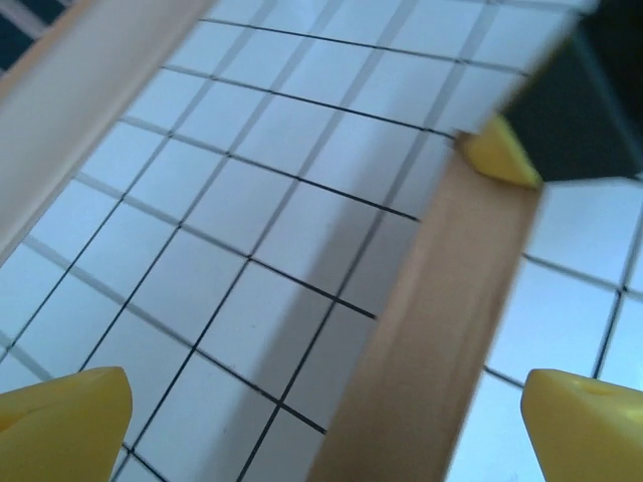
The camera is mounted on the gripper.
Tell which is farther away: pixel (533,359) or pixel (362,370).
Answer: pixel (533,359)
Tell which is farther away: pixel (124,426) or pixel (453,335).
Answer: pixel (453,335)
Tell which is farther away: pixel (599,133) or pixel (202,66).
Answer: pixel (202,66)
how far pixel (624,200) from pixel (599,133)
Answer: about 9.5 inches
Would you say pixel (624,200) sits under 30 inches away from the camera? True or false?
Answer: true
Using depth, how far is pixel (453,335) from pixel (124,426)?
Answer: about 4.8 inches
